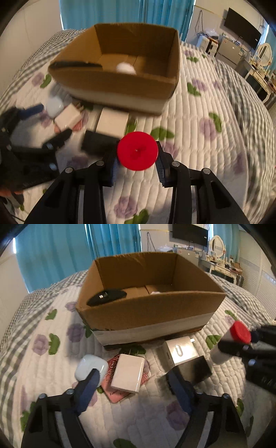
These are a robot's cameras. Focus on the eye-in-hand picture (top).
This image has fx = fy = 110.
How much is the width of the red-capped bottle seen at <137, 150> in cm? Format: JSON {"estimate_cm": 4}
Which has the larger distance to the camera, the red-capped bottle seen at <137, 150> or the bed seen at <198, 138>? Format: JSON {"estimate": "bed"}
